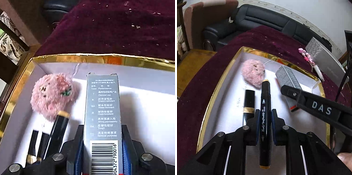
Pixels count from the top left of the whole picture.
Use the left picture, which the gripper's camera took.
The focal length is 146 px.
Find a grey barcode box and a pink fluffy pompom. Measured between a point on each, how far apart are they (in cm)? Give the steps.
Grey barcode box: at (102, 117), depth ≈ 10.8 cm
Pink fluffy pompom: at (52, 96), depth ≈ 15.4 cm
Offset in the image plane ≈ 5.7 cm
Depth offset = 15.4 - 10.8 = 4.6 cm
Total distance = √(offset in the image plane² + depth offset²) = √(5.7² + 4.6²) = 7.3 cm
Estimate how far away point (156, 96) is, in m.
0.145
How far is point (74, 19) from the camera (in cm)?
25.2
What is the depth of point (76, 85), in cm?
17.9
